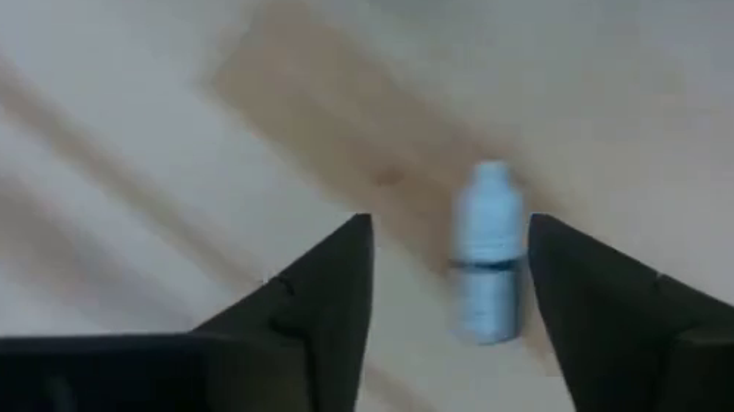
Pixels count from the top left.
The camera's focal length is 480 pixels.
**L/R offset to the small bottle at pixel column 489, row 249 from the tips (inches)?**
0.5 inches to the right, roughly.

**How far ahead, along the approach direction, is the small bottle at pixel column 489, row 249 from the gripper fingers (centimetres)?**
1.5 centimetres ahead.

